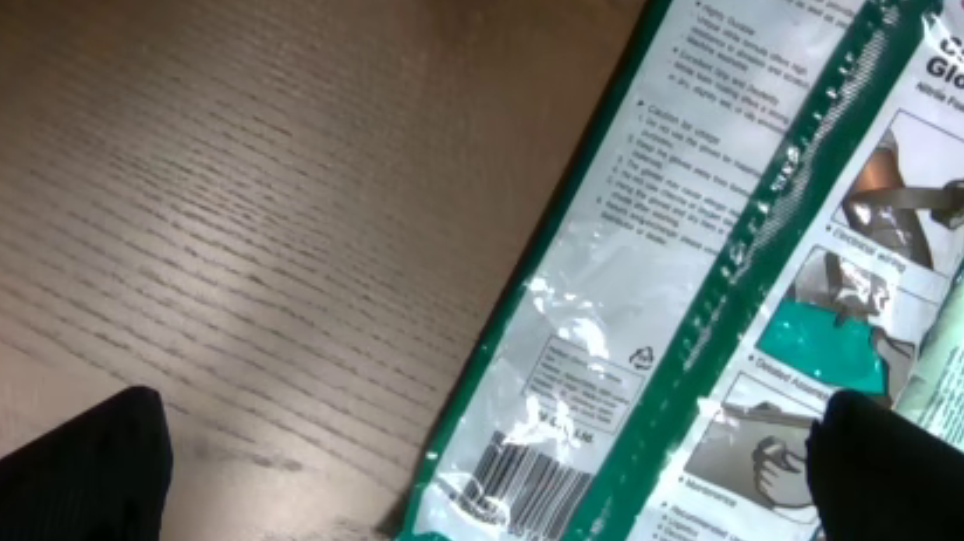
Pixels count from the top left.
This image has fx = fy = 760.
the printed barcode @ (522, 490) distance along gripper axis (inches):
4.2
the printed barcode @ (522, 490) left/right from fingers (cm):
1.3 to the right
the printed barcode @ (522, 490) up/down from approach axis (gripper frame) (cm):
13.5 down
